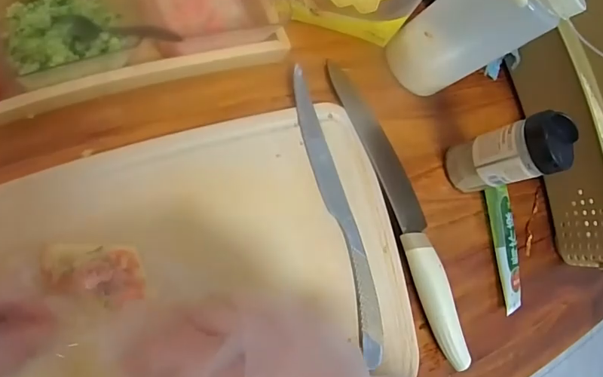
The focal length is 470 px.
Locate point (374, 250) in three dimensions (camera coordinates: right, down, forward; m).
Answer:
(0.055, 0.043, 0.343)

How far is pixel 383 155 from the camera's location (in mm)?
372

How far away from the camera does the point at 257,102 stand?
0.337 meters

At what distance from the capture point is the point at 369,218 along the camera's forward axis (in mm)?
345

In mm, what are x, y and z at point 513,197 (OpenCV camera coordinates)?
(218, -4, 438)

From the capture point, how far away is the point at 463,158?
378mm

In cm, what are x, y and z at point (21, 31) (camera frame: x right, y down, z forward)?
(-16.9, -11.3, 25.2)

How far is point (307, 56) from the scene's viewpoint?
1.187ft

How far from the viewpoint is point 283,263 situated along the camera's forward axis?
0.310 meters

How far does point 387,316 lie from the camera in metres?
0.338

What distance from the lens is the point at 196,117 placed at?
31.3cm

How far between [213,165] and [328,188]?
84mm

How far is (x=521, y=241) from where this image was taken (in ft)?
1.419
